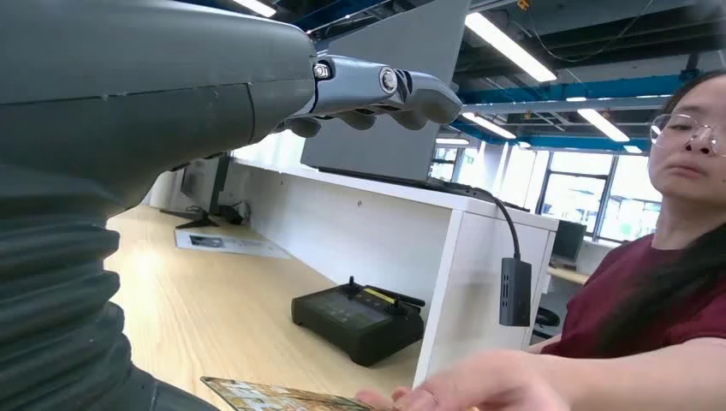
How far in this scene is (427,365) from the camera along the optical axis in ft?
1.35

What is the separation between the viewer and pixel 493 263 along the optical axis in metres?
0.45

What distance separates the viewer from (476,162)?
4.19 metres

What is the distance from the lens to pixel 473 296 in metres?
0.44

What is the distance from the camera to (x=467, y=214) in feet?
1.34

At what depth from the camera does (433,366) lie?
416mm

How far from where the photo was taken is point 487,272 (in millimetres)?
444

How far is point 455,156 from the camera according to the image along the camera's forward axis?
4181mm
